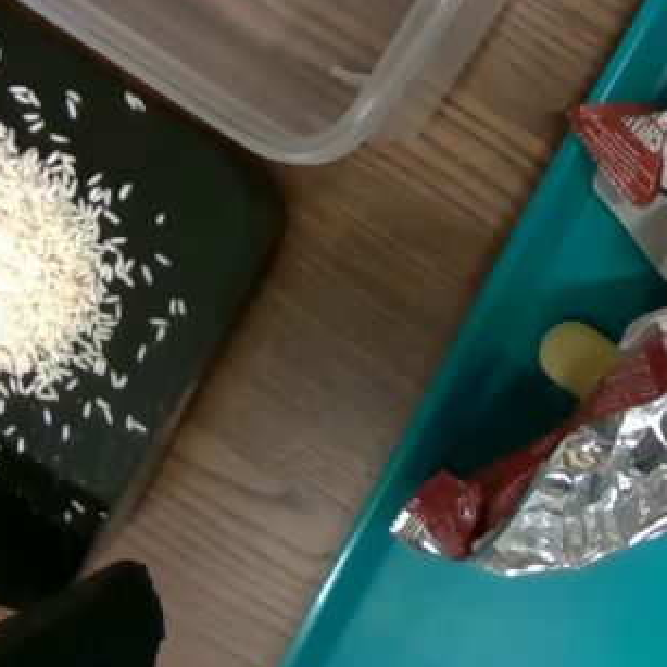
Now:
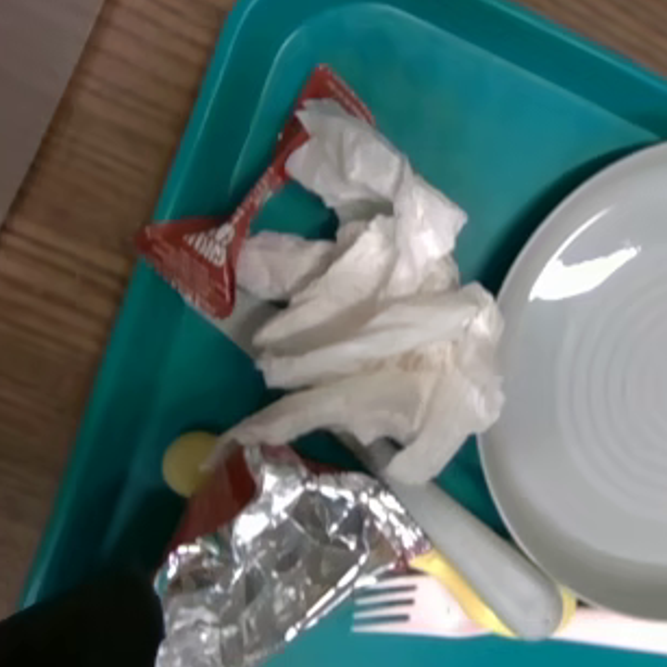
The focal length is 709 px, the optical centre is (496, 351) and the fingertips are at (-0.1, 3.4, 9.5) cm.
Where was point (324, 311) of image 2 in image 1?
out of view
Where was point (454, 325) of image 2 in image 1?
out of view
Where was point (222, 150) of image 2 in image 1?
[664, 37]
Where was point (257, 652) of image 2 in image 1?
[599, 548]
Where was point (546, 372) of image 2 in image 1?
out of view
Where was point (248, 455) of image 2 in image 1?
[666, 343]
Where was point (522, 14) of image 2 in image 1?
out of view
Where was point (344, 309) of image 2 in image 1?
out of view
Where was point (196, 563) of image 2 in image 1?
[579, 444]
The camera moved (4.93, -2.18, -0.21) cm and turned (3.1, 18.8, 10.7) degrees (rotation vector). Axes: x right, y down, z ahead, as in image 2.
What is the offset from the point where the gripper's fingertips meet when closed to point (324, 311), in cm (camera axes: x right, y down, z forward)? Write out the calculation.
Match in image 1: out of view, so can't triangulate
Depth: about 21.2 cm
Right of the camera = (x - centre x) * depth / focal length = (324 - 496) * 21.2 / 709 = -5.1 cm
Down from the camera = (y - centre y) * depth / focal length = (311 - 351) * 21.2 / 709 = -1.2 cm
Offset = (right, down, depth) - fingertips = (-5.1, -1.2, 21.2) - (-0.1, 3.4, 9.5) = (-5.0, -4.6, 11.7) cm
Between the fingers? no
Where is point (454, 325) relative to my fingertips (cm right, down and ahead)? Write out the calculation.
Match in image 1: out of view, so can't triangulate
Depth: about 20.4 cm
Right of the camera = (x - centre x) * depth / focal length = (454 - 496) * 20.4 / 709 = -1.2 cm
Down from the camera = (y - centre y) * depth / focal length = (325 - 351) * 20.4 / 709 = -0.7 cm
Offset = (right, down, depth) - fingertips = (-1.2, -0.7, 20.4) - (-0.1, 3.4, 9.5) = (-1.1, -4.1, 10.9) cm
Between the fingers? no
